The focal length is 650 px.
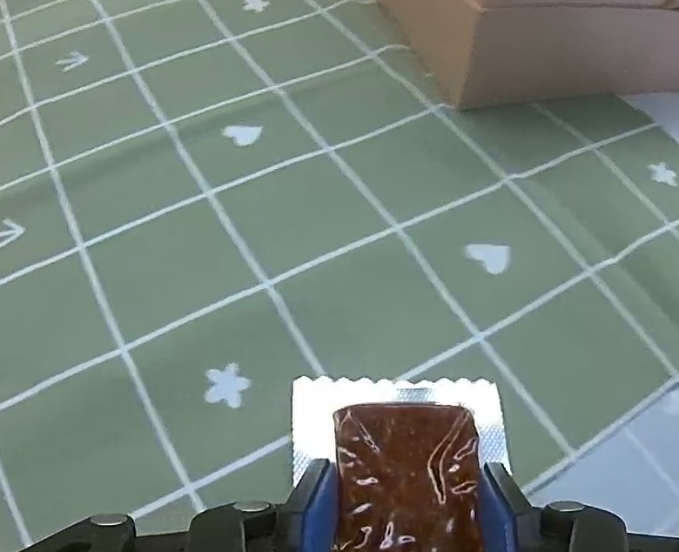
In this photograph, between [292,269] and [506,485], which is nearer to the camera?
[506,485]

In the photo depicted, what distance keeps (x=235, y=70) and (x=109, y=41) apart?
0.07 m

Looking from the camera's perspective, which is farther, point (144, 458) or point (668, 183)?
point (668, 183)

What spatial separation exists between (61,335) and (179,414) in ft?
0.16

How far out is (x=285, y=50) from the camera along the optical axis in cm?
29.4

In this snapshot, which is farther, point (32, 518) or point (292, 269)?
point (292, 269)

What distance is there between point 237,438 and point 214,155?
0.12m

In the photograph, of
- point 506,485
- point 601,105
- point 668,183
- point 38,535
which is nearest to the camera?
point 506,485

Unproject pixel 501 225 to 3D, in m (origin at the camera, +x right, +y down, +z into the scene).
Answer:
(0.058, -0.019, 0.231)

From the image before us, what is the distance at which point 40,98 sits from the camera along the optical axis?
27.1cm

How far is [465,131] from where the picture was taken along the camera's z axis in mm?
261

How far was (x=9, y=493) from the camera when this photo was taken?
0.532ft

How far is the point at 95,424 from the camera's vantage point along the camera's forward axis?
0.18 meters

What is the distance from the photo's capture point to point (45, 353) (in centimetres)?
19.0

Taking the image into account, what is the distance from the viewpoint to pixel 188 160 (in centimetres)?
24.6

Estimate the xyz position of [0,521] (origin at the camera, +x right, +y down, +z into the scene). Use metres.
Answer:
(-0.098, 0.067, 0.157)

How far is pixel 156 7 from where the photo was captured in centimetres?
31.9

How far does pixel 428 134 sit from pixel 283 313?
10.3 cm

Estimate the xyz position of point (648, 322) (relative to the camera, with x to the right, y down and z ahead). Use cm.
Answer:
(10.7, 1.5, 20.8)

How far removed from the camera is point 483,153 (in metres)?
0.25

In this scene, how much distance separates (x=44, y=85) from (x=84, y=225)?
0.10 metres

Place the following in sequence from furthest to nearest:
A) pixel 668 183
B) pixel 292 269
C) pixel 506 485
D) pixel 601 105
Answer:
pixel 601 105
pixel 668 183
pixel 292 269
pixel 506 485
